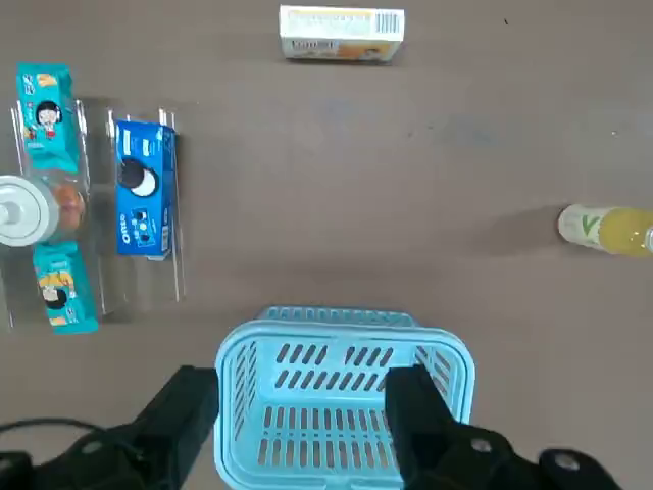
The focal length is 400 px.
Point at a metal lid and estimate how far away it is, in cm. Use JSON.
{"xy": [23, 211], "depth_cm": 43.3}
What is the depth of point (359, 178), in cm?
61.8
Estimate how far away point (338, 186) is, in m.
0.619
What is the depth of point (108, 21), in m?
0.560
